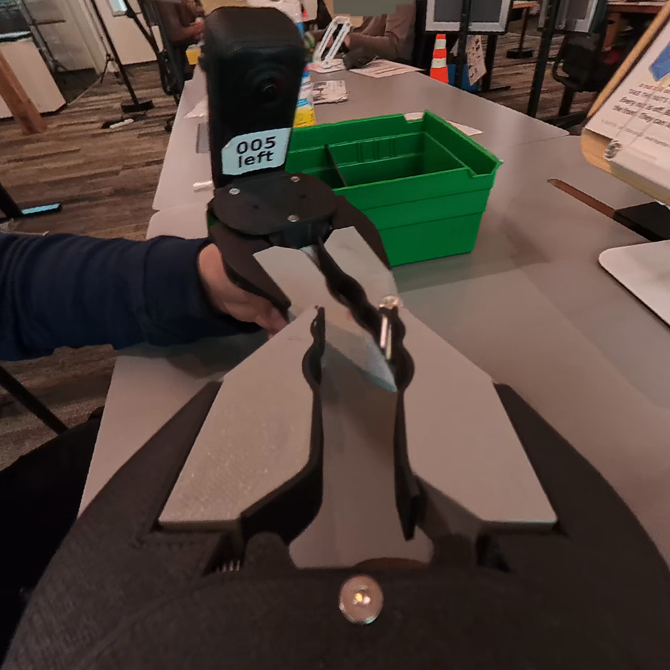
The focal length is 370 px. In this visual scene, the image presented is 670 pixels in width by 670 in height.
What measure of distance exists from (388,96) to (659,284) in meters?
0.910

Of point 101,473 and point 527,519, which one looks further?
point 101,473

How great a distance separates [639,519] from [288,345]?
238 millimetres

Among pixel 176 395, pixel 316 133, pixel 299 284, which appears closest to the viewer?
pixel 299 284

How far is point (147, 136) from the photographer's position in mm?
3918

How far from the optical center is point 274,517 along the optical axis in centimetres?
6.7

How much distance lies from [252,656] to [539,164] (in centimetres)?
71.7

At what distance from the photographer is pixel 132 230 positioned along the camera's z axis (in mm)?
2350

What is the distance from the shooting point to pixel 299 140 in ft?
1.621

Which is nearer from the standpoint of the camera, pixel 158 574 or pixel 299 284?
pixel 158 574

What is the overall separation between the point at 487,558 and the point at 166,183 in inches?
30.32

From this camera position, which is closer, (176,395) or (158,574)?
(158,574)

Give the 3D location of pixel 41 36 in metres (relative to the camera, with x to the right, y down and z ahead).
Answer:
(-3.868, -3.943, 5.292)

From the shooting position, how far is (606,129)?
31.3cm

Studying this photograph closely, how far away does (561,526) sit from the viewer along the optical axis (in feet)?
0.195

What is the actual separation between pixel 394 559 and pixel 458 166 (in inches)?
16.00

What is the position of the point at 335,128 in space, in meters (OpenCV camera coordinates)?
(0.003, -0.270, 0.493)

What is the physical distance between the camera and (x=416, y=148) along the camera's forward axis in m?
0.521

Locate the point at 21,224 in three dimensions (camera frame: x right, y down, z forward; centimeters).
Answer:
(-203.2, -71.3, 257.5)

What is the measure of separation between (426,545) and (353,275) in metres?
0.160

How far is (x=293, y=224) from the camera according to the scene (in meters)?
0.214

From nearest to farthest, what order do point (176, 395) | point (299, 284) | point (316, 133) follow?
point (299, 284)
point (176, 395)
point (316, 133)

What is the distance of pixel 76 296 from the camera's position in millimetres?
337
